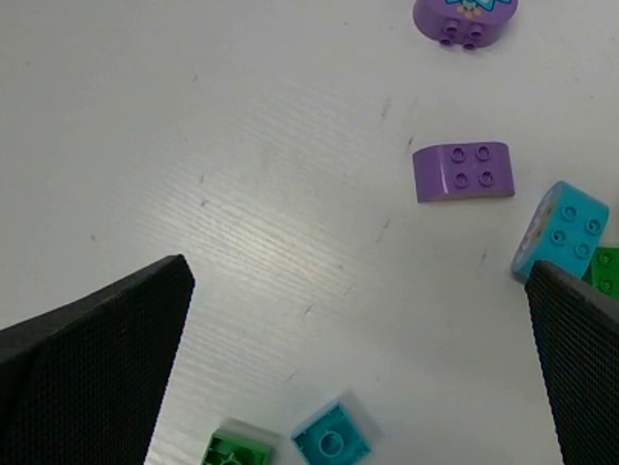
Taking error as where the robot ended minus where it should be, in image x increasing rightward: if it should be at the green lego at x=234, y=462 but ended at the purple brick at x=451, y=170, is the error negative or positive?
Answer:
Positive
In OpenGL-style texture coordinates with v = 0 at the bottom of the image, which has the greater v, the purple brick at x=451, y=170 or the green lego at x=234, y=462?
Answer:
The purple brick
If the image is cropped to the columns between its left edge and the green lego at x=234, y=462's center, is the purple brick at x=451, y=170's center inside the crop?
Answer:
No
